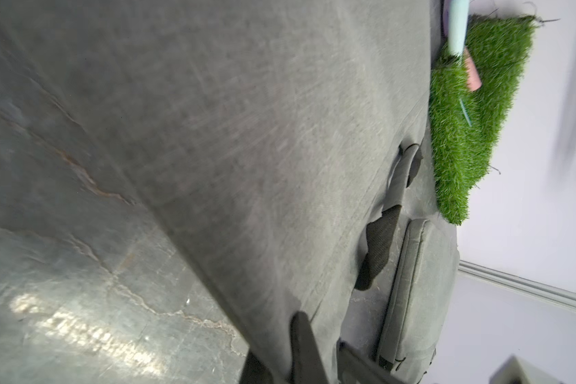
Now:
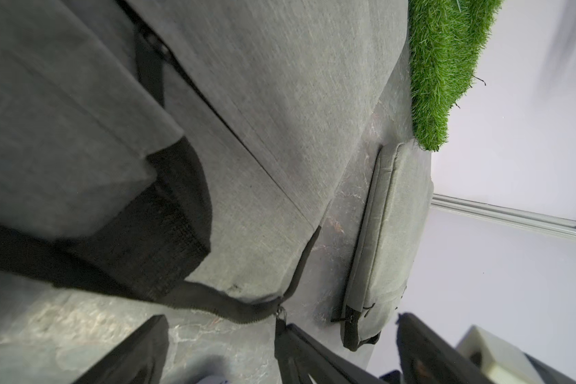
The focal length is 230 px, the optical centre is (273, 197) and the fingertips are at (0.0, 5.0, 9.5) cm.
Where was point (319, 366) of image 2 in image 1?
[369, 379]
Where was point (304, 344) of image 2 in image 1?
[356, 360]
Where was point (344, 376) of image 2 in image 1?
out of view
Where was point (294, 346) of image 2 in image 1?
[347, 362]
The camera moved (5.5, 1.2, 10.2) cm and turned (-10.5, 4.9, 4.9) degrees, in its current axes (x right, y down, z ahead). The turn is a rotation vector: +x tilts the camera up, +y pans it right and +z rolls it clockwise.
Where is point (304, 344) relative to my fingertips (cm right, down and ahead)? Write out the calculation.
Match in image 1: (356, 360)
Lens distortion: small
With the camera's turn undone = (356, 360) rotated by (10.5, -4.9, -4.9) degrees = (338, 294)
Shift in y = 294 - 344 = -50 px
Pixels from centre = 294 - 197 = 97 px
Depth = (focal length * move down - pixels from centre * move ahead) / shift = (230 * 1.2 - 97 * 10.2) / (-50) = (276 - 989.4) / (-50) = -713.4 / (-50) = 14.3 cm
Right of the camera: about 1.9 cm
Down from the camera: about 8.6 cm
Offset = (right, down, depth) - fingertips = (1.9, 8.6, 14.3) - (0.0, 5.0, 9.5) = (1.9, 3.6, 4.8) cm
Between the fingers? no
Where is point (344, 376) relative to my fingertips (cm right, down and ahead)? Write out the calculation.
Match in image 1: out of view, so can't triangulate
Estimated depth: about 13.0 cm
Right of the camera: about 4.0 cm
Down from the camera: about 9.5 cm
Offset = (right, down, depth) - fingertips = (4.0, 9.5, 13.0) - (0.0, 5.0, 9.5) = (4.0, 4.5, 3.5) cm
Between the fingers? no
